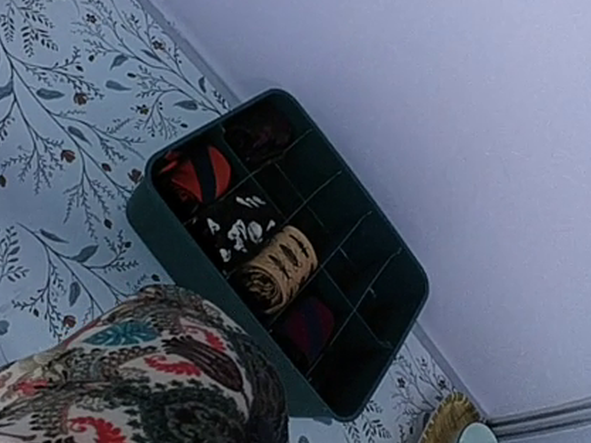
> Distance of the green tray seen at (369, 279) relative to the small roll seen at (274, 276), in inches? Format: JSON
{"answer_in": 6.2}
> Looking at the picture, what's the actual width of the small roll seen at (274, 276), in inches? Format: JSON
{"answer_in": 2.0}
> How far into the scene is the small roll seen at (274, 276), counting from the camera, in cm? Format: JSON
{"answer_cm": 42.2}
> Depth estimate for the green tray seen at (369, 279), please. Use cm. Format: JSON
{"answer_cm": 52.1}
